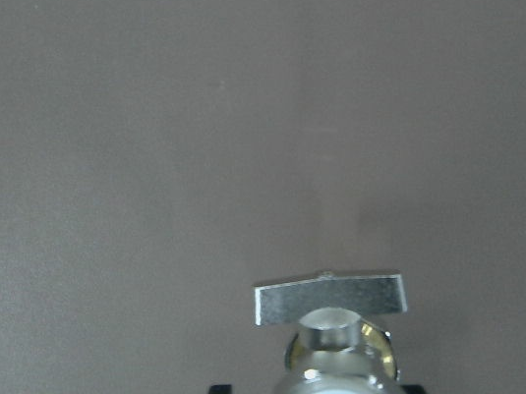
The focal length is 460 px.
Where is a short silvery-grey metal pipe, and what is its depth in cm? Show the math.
Pixel: (328, 327)
Endpoints: (299, 329), (360, 329)
Size in the image = 360 - 299 = 61 px
Actual size: about 2.0 cm
Distance = focal length * actual size / size in the image = 460 * 2.0 / 61 = 15.1 cm
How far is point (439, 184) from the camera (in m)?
0.199
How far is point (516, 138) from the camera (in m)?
0.195
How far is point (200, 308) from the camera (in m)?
0.213
